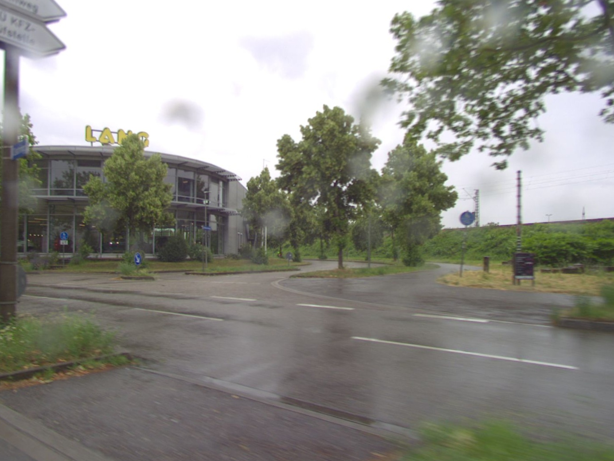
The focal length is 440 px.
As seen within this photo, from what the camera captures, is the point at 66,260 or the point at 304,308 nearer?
the point at 304,308

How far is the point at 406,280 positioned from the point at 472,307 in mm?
7915

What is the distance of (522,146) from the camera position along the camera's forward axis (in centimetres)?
1387

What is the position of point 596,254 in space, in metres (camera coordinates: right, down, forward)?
(22.74, 1.91, 37.74)

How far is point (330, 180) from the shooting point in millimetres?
22624

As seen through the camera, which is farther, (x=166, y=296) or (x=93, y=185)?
(x=93, y=185)

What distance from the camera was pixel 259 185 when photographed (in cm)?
4679

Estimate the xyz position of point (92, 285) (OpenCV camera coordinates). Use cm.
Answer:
(-859, 216, 1687)

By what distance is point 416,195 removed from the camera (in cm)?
3531

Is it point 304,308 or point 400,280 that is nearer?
point 304,308

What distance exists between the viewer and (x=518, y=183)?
1603 centimetres

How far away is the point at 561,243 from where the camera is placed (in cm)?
3555

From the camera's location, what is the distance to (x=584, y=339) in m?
8.32

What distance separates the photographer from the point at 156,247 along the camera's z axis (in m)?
38.1

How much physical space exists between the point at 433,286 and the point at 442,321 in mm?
7491

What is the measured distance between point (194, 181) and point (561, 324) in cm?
3959

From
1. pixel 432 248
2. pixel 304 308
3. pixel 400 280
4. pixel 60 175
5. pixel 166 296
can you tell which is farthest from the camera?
pixel 432 248

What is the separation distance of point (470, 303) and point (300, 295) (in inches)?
178

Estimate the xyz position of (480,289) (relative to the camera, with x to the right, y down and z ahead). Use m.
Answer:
(5.51, 1.86, 14.87)

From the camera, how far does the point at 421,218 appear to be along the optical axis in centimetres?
3365

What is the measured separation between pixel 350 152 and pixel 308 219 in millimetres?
37534

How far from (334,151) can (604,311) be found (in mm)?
15477

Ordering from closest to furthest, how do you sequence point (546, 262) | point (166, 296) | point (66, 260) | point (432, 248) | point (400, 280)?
point (166, 296)
point (400, 280)
point (66, 260)
point (546, 262)
point (432, 248)
